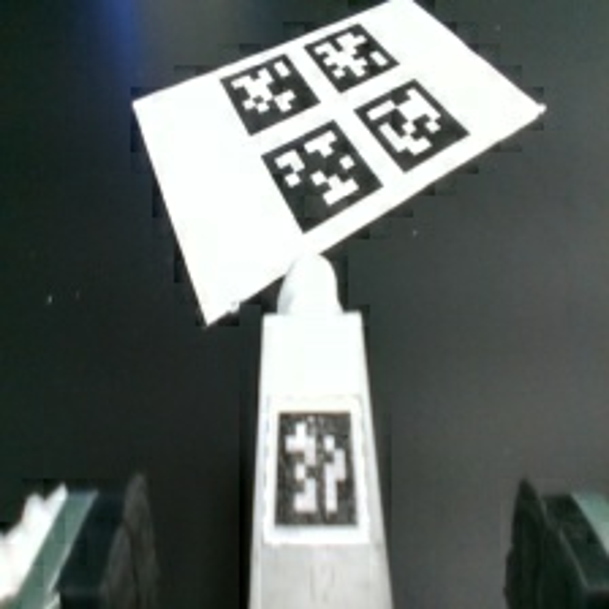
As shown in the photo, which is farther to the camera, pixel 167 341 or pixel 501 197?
pixel 501 197

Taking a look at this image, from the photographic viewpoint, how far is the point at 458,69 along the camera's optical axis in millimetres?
278

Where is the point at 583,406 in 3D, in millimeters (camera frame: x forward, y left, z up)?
(155, -98, -22)

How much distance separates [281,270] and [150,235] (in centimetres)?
6.5

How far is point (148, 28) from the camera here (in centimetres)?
31.5

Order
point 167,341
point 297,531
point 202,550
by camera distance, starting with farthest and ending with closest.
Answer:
point 167,341, point 202,550, point 297,531

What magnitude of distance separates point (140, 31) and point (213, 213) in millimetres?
155

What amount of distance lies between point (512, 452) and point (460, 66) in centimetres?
18.0

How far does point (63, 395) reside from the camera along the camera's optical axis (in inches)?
6.29

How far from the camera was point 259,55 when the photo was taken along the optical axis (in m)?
0.290

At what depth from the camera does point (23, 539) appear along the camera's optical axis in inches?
4.19

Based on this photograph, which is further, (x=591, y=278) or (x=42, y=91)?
(x=42, y=91)

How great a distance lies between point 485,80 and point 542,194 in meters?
0.075

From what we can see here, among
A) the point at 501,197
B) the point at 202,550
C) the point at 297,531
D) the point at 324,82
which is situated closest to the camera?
the point at 297,531

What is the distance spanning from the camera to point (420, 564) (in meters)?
0.129

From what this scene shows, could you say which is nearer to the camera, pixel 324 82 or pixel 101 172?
pixel 101 172

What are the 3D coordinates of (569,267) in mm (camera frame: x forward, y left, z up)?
(189, -115, 8)

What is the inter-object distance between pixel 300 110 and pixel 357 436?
0.168 metres

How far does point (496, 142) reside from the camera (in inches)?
9.36

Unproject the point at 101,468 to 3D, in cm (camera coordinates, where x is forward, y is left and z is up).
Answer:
(14.5, 7.0, -3.2)

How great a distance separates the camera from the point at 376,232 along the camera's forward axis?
0.663 ft

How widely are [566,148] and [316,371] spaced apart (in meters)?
0.187

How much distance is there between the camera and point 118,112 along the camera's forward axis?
25.7 cm
